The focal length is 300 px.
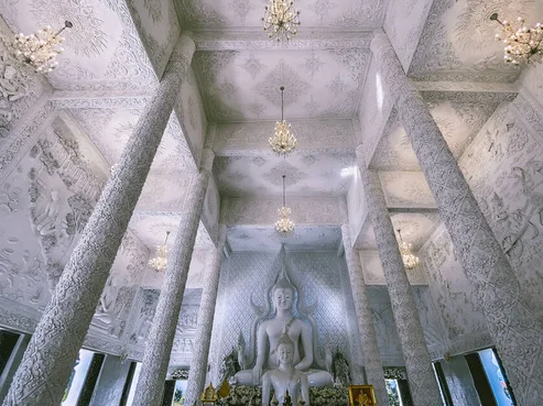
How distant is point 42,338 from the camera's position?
8.99ft

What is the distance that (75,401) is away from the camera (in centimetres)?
852

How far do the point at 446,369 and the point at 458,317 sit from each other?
207 centimetres

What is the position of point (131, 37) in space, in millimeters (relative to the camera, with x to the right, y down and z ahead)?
(-2285, -2711, 4852)

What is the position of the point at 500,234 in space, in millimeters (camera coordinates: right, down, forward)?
(5008, 692, 6321)

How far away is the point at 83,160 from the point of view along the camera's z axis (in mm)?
7451

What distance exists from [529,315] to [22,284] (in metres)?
7.73

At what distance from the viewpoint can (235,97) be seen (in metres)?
8.65

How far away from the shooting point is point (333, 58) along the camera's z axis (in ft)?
25.0

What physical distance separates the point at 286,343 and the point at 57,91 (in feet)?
29.6

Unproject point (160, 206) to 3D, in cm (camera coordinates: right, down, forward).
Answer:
(-328, 9, 884)

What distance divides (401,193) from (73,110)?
8350mm

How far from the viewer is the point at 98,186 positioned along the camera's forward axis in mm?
8089

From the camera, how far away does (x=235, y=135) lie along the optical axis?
9.25 metres

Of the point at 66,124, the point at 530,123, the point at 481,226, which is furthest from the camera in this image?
the point at 66,124

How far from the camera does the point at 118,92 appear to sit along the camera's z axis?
5870 millimetres

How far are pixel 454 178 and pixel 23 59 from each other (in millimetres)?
7322

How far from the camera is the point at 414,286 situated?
10739 mm

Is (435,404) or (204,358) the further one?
(204,358)

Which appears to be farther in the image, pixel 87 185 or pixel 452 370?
pixel 452 370

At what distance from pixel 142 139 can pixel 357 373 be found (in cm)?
1052

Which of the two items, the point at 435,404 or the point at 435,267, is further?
the point at 435,267

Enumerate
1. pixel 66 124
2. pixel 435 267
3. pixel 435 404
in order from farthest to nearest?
1. pixel 435 267
2. pixel 66 124
3. pixel 435 404
